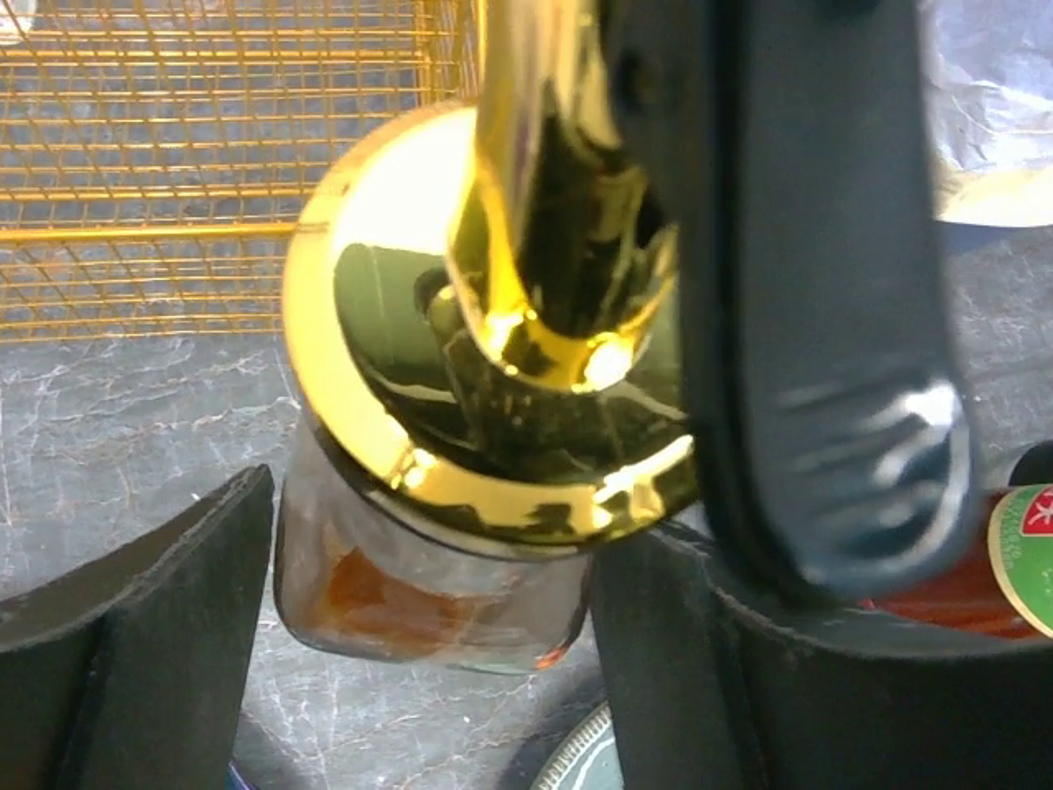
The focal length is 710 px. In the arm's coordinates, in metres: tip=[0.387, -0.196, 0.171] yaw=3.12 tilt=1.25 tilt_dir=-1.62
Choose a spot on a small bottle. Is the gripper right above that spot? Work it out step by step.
Small bottle: pixel (1030, 588)
Spot straight below the gripper: (423, 488)
Offset right in the picture ≈ 0.155 m
Offset up in the picture ≈ -0.018 m
Picture right, in the arm's axes = (cos(yaw), sin(yaw)) = (cos(3.12), sin(3.12)) = (-1.000, 0.022)
Picture up, in the arm's axes = (-sin(yaw), cos(yaw)) = (-0.022, -1.000)
Move = offset right * picture right + offset up * picture up = 0.155 * (-1.000, 0.022) + (-0.018) * (-0.022, -1.000) = (-0.155, 0.021) m
Target = tip + move = (0.387, -0.196) + (-0.155, 0.021) = (0.232, -0.175) m
Distance to move = sqrt((-0.155)^2 + 0.021^2) = 0.156 m
Lined up (within 0.02 m)? 0.156 >= 0.02, so no
